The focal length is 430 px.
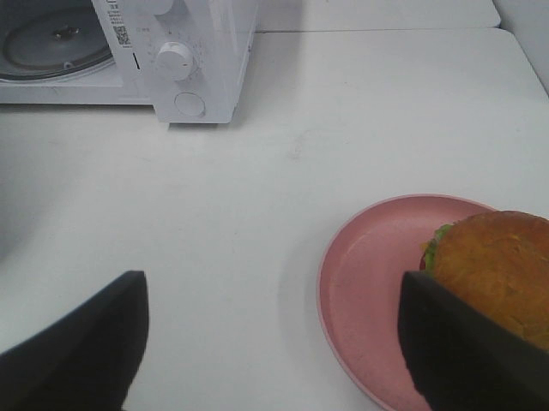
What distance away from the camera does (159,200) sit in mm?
473

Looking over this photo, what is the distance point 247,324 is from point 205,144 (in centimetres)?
24.4

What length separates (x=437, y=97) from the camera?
0.56m

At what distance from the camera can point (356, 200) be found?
0.45 m

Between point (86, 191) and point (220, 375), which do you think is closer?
point (220, 375)

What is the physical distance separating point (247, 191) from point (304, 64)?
25.6cm

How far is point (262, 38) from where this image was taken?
0.69 m

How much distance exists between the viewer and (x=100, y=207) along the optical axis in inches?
18.60

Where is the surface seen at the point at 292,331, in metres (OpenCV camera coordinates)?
(0.015, 0.120, 0.363)

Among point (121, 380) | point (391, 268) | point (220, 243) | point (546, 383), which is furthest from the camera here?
point (220, 243)

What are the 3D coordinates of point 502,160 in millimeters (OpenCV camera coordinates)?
(252, -32, 480)

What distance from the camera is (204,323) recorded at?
373 mm

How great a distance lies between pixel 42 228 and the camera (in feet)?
1.50

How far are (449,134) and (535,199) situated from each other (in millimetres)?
119

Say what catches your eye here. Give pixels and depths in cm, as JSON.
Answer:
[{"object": "pink plate", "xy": [369, 266], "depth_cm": 38.5}, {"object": "worktop", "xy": [343, 128], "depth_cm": 53.2}, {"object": "burger", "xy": [493, 274], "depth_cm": 27.5}, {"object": "microwave", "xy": [207, 51], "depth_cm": 45.6}]

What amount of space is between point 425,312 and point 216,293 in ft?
1.01

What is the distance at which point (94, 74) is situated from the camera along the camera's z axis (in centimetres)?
56.5

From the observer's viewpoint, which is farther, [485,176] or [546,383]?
[485,176]
